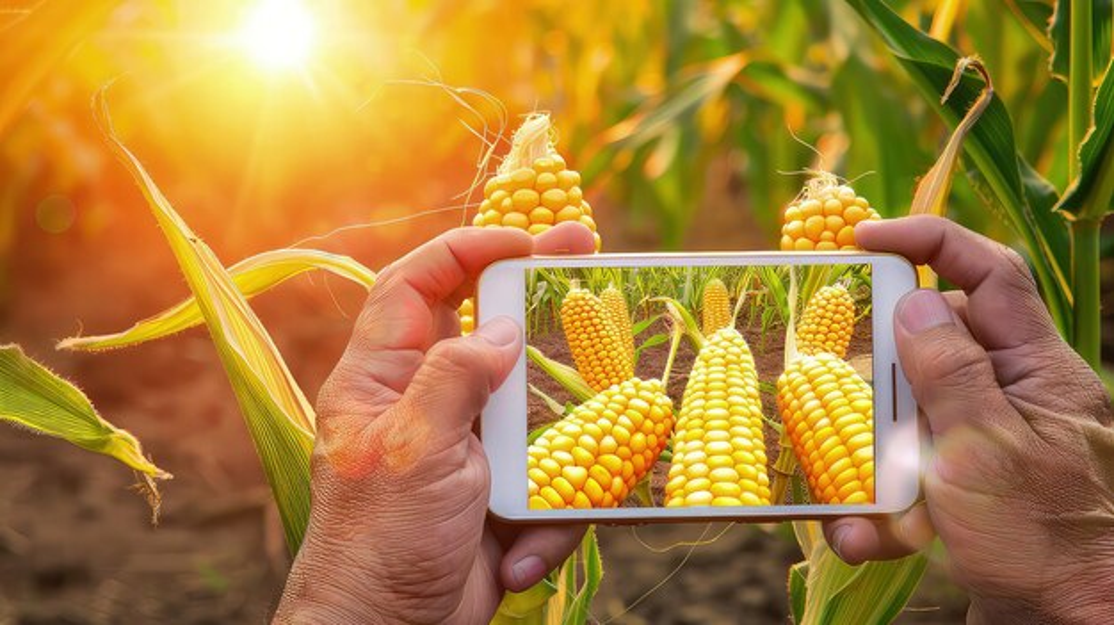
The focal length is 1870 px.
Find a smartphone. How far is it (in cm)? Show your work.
Pixel: (702, 389)
Opposite edges: (492, 396), (908, 385)
Span in the image = sqrt((908 - 492)^2 + (396 - 385)^2) = 416 px
True span: about 14.4 cm
Depth = focal length * true span / span in the image = 1870 * 14.4 / 416 = 64.7 cm
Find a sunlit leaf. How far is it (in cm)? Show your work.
Pixel: (239, 353)
Opposite edges: (104, 93), (299, 542)
Span in the image = sqrt((299 - 104)^2 + (542 - 93)^2) = 490 px
True span: about 18.0 cm
Depth = focal length * true span / span in the image = 1870 * 18.0 / 490 = 68.7 cm
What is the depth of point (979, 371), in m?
0.61
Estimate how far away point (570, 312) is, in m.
0.64
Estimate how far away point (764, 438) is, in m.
0.65
